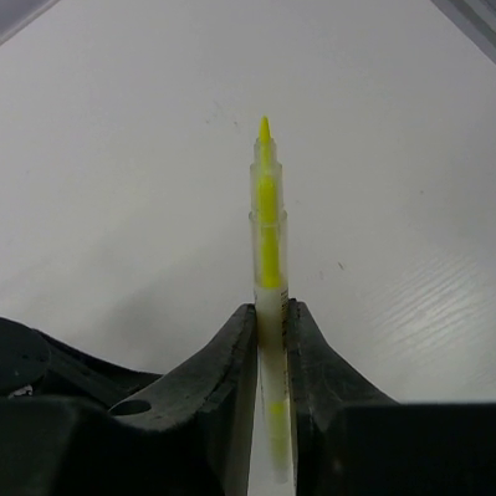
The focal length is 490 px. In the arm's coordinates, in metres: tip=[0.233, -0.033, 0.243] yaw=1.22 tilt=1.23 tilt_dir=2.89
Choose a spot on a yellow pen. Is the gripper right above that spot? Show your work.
Yellow pen: at (267, 215)
Going straight down, the gripper lands at: (273, 314)
Offset right in the image ≈ 0.010 m
Offset up in the image ≈ 0.017 m
Image right, in the arm's axes = (cos(yaw), sin(yaw)) = (cos(1.22), sin(1.22)) = (0.344, 0.939)
Image up, in the arm's axes = (-sin(yaw), cos(yaw)) = (-0.939, 0.344)
Move = offset right · image right + offset up · image up = 0.010 · (0.344, 0.939) + 0.017 · (-0.939, 0.344) = (-0.013, 0.015) m
New position = tip + move = (0.233, -0.033) + (-0.013, 0.015) = (0.220, -0.018) m
Length of the move = √((-0.013)² + 0.015²) = 0.01985 m
Lined up (within 0.02 m)? 0.01985 < 0.02, so yes
